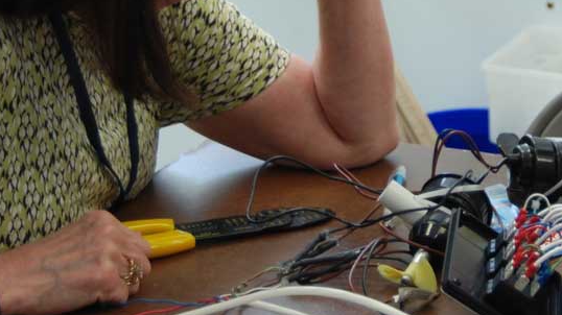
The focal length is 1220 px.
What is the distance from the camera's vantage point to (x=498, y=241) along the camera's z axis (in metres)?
1.17

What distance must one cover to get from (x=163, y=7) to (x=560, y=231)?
516mm

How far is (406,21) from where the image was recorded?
3156 millimetres

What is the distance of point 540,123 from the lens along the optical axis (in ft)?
5.91

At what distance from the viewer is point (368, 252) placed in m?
1.29

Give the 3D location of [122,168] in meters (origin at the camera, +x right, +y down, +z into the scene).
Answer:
(-0.19, 0.01, 1.49)

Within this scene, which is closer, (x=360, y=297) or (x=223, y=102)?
(x=360, y=297)

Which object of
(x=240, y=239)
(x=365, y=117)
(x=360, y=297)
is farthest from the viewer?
(x=365, y=117)

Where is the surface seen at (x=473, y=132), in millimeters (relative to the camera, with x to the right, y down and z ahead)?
(464, -58, 2926)

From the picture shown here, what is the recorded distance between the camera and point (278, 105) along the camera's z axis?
164 centimetres

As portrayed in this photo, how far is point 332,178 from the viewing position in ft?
5.08

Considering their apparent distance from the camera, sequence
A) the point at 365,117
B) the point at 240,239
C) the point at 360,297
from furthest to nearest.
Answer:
the point at 365,117
the point at 240,239
the point at 360,297

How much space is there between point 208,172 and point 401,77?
0.99 metres

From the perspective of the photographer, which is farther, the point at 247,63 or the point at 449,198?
the point at 247,63

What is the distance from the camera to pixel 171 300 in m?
1.25

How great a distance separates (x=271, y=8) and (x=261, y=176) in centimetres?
172

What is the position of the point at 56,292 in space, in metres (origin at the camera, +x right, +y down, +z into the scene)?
(-0.22, 0.13, 1.23)

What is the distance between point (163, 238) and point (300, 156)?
31cm

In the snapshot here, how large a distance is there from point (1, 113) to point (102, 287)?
0.22m

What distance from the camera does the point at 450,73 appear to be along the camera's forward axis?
10.4ft

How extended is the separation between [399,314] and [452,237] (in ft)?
0.29

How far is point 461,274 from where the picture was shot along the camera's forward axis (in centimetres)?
110

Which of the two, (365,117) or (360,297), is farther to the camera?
(365,117)
